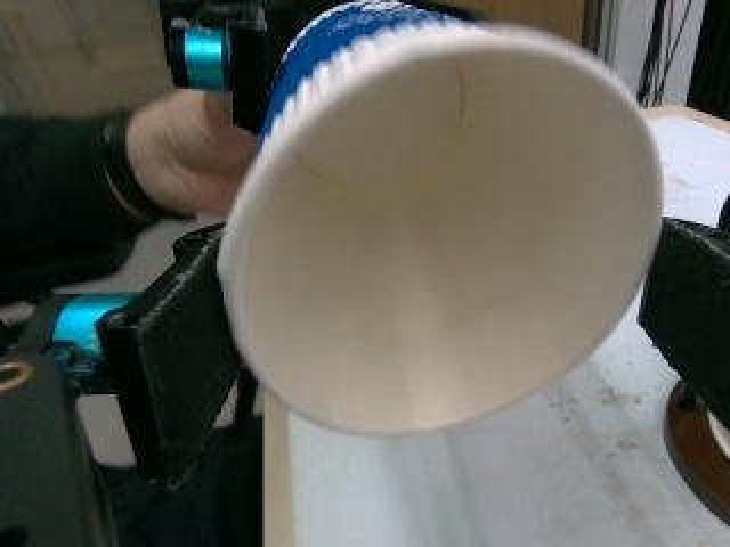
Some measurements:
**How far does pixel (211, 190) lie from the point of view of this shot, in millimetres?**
260

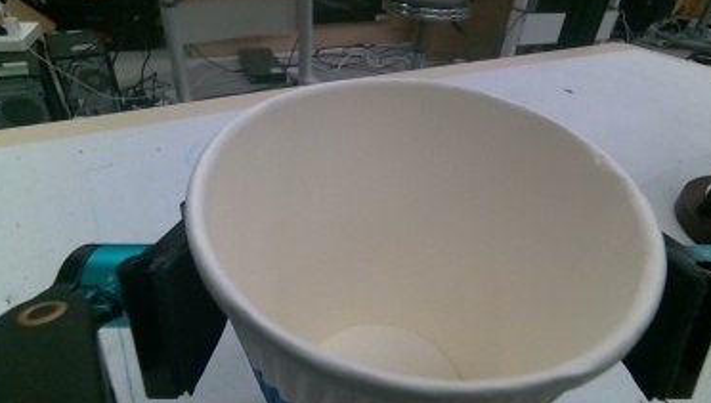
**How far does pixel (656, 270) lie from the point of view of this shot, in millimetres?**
61

